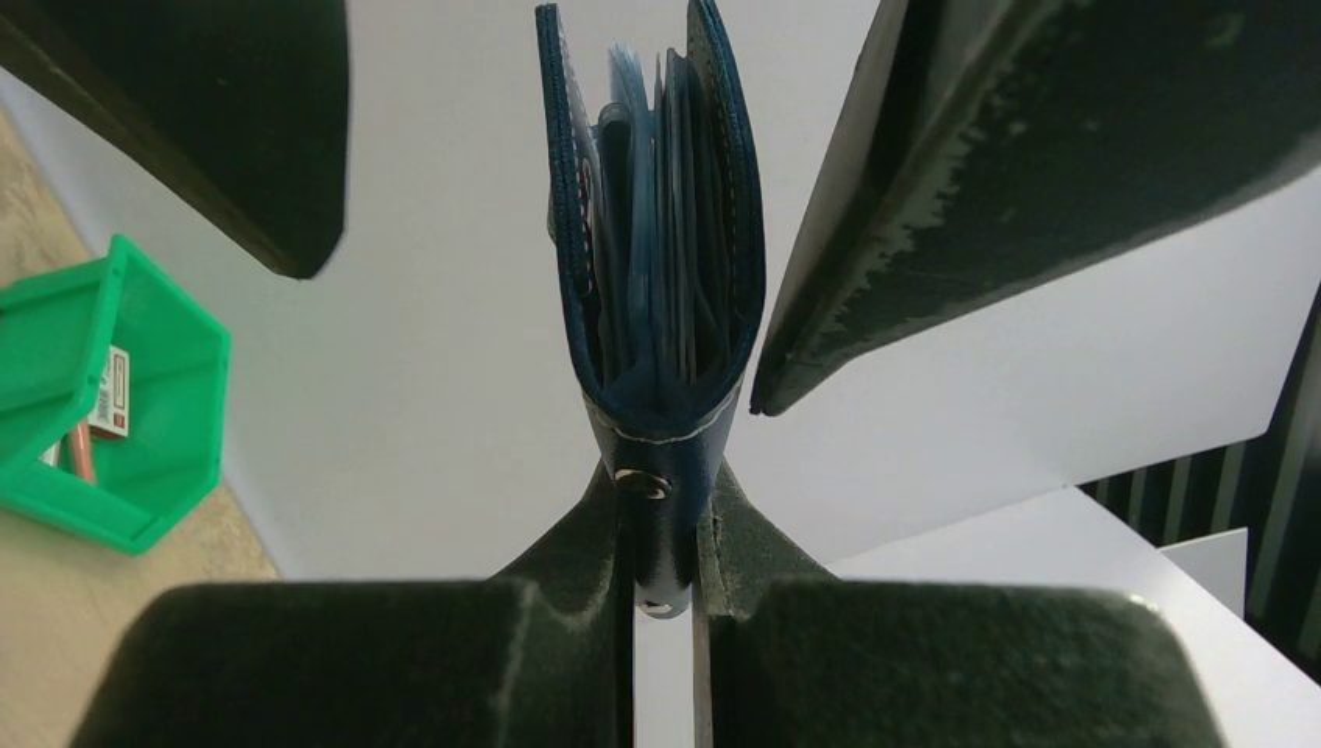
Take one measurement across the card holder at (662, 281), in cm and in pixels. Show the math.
True size ≈ 2.4 cm
Edges: (564, 313), (763, 299)
Size in the image = sqrt((763 - 564)^2 + (313 - 299)^2) = 199 px
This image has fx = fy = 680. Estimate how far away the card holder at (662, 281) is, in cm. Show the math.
Distance = focal length * true size / size in the image = 680 * 2.4 / 199 = 8.2 cm
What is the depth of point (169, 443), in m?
0.494
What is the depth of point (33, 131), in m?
0.512
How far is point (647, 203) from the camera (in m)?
0.085
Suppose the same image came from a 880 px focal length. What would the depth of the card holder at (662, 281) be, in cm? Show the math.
Distance = focal length * true size / size in the image = 880 * 2.4 / 199 = 10.6 cm
